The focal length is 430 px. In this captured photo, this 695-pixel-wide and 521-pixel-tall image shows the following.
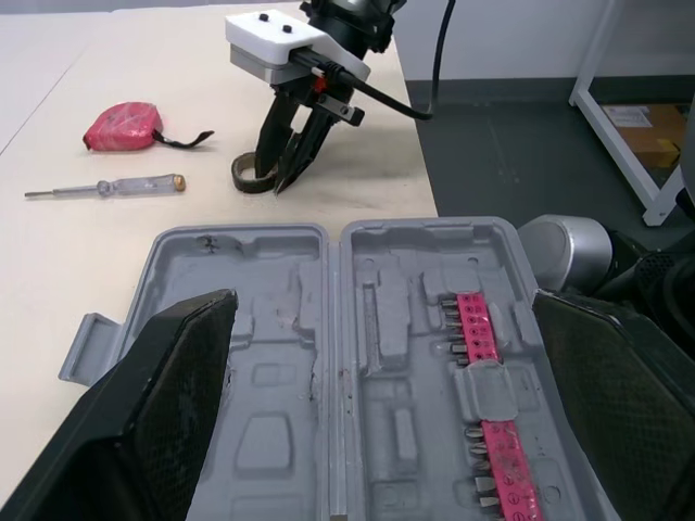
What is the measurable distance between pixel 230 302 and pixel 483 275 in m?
0.22

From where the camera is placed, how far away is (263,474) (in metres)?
0.21

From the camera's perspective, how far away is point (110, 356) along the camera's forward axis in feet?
0.77

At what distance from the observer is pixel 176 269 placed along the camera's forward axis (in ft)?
0.97

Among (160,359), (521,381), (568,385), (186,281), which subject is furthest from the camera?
(186,281)

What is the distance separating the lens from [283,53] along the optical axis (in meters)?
0.25

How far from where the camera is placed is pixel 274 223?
330 millimetres

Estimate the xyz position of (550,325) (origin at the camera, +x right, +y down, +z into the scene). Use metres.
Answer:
(0.044, 0.014, 0.094)

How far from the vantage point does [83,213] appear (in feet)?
1.13

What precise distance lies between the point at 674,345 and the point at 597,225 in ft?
1.17

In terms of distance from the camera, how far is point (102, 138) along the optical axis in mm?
390

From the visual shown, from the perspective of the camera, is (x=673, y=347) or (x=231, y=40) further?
(x=231, y=40)

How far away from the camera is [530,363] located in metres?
0.24

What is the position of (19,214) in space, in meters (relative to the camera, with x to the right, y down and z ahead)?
(-0.271, -0.038, 0.345)

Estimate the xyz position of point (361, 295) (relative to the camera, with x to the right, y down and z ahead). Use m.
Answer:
(0.006, 0.022, 0.264)

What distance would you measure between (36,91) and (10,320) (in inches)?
12.85

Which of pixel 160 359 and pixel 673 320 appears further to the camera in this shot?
pixel 673 320

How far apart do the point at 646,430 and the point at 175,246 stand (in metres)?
0.29

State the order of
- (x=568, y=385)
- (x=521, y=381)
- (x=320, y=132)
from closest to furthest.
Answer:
(x=568, y=385), (x=521, y=381), (x=320, y=132)

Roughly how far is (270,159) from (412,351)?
0.624 feet

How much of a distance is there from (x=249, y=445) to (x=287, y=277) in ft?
0.36

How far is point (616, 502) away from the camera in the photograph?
0.07m
